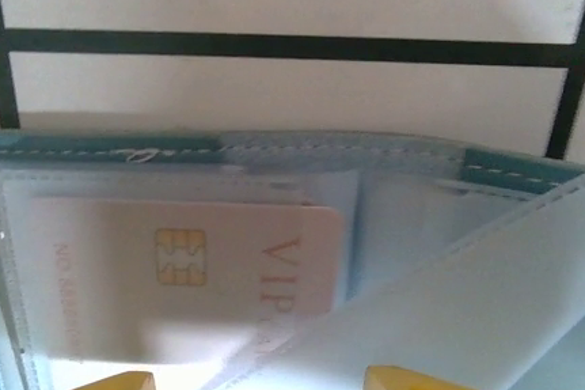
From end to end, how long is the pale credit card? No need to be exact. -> Around 0.06 m.
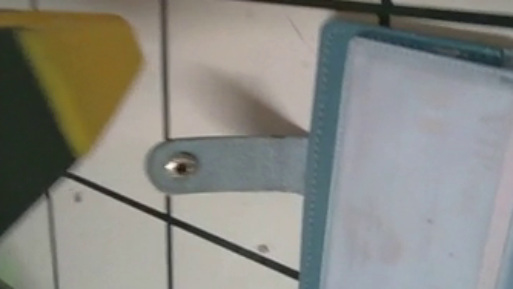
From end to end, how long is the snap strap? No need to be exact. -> Around 0.05 m.
